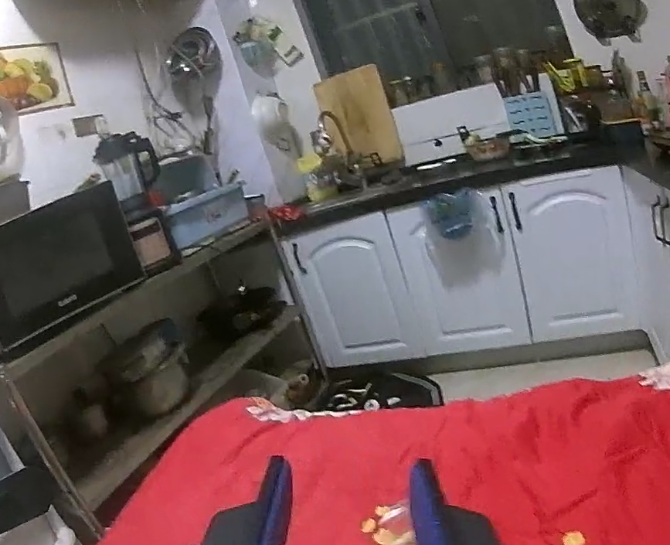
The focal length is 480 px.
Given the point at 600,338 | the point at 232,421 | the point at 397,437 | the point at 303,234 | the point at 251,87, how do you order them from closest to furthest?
the point at 397,437 < the point at 232,421 < the point at 600,338 < the point at 303,234 < the point at 251,87

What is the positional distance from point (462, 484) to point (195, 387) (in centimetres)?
108.9

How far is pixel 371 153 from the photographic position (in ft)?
7.063

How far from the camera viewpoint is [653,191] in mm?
985

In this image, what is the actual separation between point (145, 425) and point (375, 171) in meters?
1.476

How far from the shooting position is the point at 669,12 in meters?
1.409

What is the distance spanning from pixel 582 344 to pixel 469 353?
0.436 metres

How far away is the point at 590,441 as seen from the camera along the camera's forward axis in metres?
0.394

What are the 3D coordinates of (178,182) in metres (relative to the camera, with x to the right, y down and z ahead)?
(-0.569, -0.344, 1.670)

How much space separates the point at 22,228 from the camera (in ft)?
2.908

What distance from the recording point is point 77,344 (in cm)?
136.5

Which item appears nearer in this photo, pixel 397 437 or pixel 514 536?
pixel 514 536

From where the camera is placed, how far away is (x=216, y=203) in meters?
1.653

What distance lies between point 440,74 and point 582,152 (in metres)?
0.850

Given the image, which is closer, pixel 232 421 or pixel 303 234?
pixel 232 421

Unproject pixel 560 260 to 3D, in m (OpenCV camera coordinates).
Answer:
(0.756, -0.061, 1.479)

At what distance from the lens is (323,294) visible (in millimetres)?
1869

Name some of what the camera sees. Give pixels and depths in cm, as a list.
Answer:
- red cloth [624,467]: 34.2 cm
